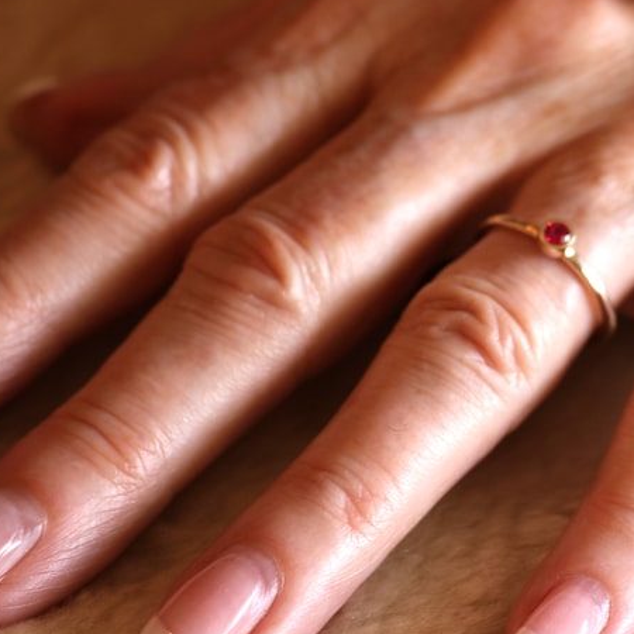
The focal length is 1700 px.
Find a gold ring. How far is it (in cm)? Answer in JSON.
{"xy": [567, 254], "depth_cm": 20.1}
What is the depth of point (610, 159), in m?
0.211
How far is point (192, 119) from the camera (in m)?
0.217
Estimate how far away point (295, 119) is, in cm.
22.2
